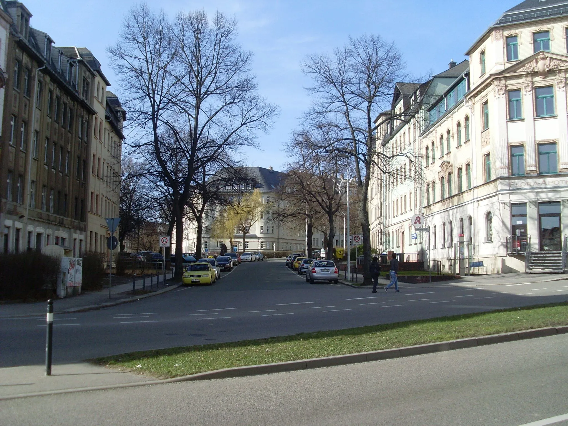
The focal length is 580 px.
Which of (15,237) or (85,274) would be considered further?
(15,237)

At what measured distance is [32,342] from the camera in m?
11.6

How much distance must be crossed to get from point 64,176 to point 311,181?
2012 centimetres

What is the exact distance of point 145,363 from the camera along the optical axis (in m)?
8.77

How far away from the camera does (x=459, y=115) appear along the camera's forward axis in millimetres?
44594

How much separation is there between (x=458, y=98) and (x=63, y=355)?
41122 millimetres

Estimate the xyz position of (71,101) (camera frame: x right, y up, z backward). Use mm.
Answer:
(-15659, 8203, -42594)

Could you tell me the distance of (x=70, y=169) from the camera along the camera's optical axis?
4262 centimetres

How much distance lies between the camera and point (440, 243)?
164ft

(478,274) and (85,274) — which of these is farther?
(478,274)

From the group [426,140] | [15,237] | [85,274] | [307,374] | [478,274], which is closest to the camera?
[307,374]

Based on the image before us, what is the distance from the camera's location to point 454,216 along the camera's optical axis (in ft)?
151

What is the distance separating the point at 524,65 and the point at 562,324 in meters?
29.3

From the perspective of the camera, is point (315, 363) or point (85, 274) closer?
point (315, 363)

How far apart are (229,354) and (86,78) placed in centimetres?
4257

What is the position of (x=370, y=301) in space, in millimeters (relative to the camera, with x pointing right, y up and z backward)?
(3228, -3300, -21547)

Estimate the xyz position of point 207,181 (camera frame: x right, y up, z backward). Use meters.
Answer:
(-5.43, 2.21, -40.81)

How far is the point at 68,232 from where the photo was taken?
139ft

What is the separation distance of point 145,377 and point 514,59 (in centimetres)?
3635

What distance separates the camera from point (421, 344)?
33.1 ft

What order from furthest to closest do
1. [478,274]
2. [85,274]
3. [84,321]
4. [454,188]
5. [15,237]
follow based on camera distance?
[454,188] → [478,274] → [15,237] → [85,274] → [84,321]

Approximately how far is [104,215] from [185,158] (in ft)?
58.0

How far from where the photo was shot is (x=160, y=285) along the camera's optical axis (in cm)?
3331
